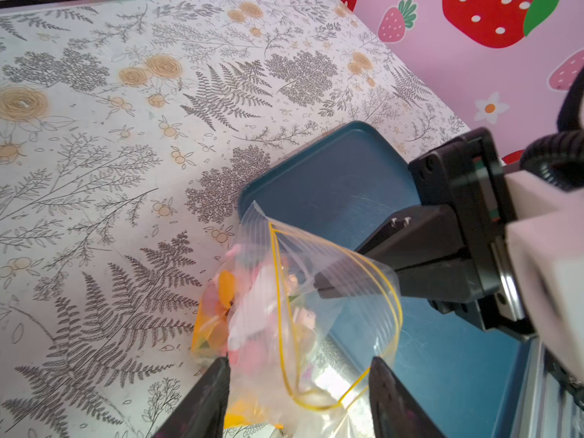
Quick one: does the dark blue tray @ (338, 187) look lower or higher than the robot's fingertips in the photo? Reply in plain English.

The dark blue tray @ (338, 187) is higher in the photo.

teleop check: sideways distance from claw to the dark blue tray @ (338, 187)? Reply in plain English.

Maybe 47 mm to the right.

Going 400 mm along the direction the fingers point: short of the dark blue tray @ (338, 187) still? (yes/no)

no

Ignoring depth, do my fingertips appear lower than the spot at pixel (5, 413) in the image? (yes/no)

No.

